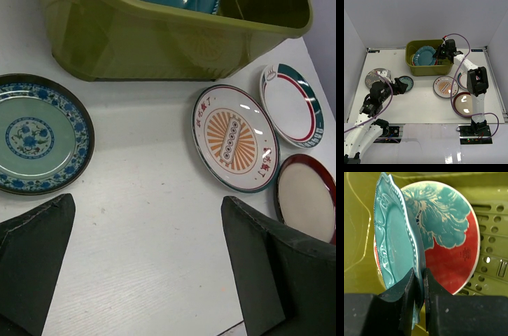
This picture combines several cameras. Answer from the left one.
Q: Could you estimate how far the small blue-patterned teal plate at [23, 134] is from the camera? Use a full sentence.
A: The estimated depth of the small blue-patterned teal plate at [23, 134] from the camera is 31.9 cm.
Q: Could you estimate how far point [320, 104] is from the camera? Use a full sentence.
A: The estimated depth of point [320, 104] from the camera is 69.4 cm.
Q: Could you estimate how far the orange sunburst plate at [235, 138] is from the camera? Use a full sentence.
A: The estimated depth of the orange sunburst plate at [235, 138] from the camera is 49.9 cm.
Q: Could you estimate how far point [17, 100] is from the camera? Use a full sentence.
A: The estimated depth of point [17, 100] from the camera is 32.4 cm.
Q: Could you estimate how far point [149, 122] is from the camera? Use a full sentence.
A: The estimated depth of point [149, 122] from the camera is 41.9 cm.
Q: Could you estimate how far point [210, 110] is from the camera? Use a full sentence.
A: The estimated depth of point [210, 110] from the camera is 48.3 cm.
